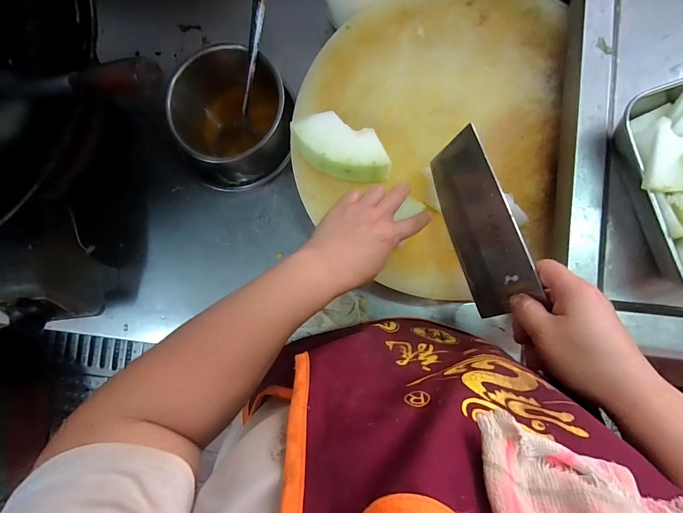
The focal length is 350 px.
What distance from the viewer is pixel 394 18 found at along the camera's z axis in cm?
44.1

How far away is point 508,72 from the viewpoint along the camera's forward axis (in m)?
0.421

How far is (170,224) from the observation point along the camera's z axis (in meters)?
0.556

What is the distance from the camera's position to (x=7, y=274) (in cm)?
46.6

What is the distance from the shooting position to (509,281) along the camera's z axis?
32.1 cm

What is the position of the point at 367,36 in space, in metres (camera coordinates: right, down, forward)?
(0.033, -0.273, 0.439)

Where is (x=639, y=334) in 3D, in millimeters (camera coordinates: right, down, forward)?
(289, 76, 343)

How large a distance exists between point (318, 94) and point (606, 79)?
31.4 centimetres

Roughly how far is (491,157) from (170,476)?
0.434 m

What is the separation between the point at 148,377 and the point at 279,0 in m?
0.569

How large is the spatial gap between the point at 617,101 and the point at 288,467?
454mm

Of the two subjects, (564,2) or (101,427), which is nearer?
(101,427)

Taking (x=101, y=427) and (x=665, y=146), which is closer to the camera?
(x=101, y=427)

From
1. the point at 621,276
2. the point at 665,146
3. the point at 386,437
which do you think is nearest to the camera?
the point at 386,437

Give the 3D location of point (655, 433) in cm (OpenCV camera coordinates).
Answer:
(20.0, 11.3, 22.5)

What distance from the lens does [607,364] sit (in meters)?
0.239

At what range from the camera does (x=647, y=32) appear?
371 mm

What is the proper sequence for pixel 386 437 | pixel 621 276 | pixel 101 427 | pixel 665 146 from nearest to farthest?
pixel 386 437
pixel 101 427
pixel 665 146
pixel 621 276

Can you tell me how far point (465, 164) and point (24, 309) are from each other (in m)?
0.605

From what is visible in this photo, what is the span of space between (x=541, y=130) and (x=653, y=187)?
0.141 m

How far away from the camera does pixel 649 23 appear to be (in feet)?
1.218

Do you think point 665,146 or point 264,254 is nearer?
point 665,146

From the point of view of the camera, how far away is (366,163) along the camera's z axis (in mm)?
400
